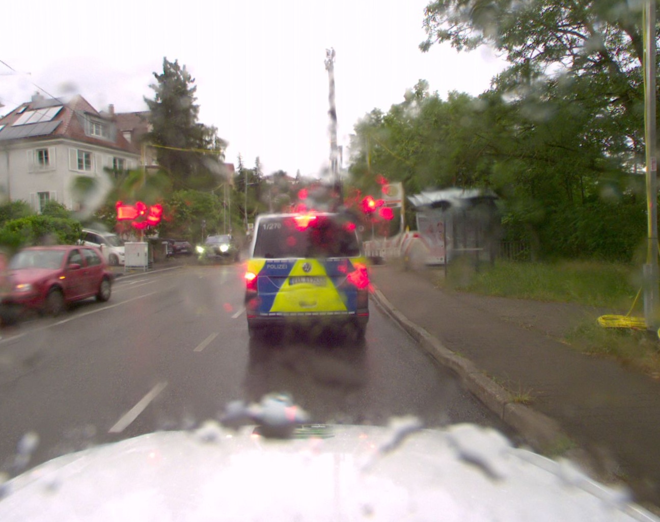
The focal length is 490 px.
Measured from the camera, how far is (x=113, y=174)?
3637cm

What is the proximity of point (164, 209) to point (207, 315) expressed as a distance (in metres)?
20.1

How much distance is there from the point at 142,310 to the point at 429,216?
12.1 metres

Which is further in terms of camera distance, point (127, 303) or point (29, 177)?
point (29, 177)

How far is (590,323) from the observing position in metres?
5.90

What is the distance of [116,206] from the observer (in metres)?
27.7

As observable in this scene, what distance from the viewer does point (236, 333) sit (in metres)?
8.06

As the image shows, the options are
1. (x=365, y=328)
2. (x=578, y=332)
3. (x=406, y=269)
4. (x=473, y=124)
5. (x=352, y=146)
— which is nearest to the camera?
(x=578, y=332)

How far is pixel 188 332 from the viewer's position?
8152 mm

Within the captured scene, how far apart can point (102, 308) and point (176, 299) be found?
6.35 ft

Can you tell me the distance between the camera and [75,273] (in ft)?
33.9

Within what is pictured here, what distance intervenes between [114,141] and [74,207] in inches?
284

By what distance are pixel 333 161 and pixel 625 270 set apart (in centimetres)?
4693

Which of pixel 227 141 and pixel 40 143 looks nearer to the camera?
pixel 40 143

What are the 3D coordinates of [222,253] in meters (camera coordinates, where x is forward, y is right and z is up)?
(27.88, -6.30, 0.42)

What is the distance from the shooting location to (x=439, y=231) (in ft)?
63.5

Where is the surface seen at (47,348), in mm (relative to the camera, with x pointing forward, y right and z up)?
(6798, -4073, -1244)

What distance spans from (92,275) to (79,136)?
27.5 metres

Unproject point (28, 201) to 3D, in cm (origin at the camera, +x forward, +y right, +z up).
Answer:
(3326, -2160, 415)

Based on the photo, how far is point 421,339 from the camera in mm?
7276

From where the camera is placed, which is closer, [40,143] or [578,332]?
[578,332]

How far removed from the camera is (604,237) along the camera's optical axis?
15839 millimetres

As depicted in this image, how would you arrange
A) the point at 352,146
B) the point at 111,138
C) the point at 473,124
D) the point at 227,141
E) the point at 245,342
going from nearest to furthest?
the point at 245,342 → the point at 473,124 → the point at 111,138 → the point at 352,146 → the point at 227,141
